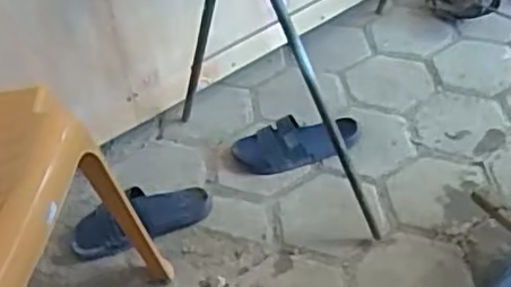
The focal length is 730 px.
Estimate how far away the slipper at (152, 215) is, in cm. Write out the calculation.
Opposite edges: (71, 245), (208, 193)
Real size across the view ≈ 26.7 cm
Size in the image = √((208 - 71)² + (245 - 193)²) = 147 px
Depth = focal length × real size / size in the image = 730 × 26.7 / 147 = 132.6 cm
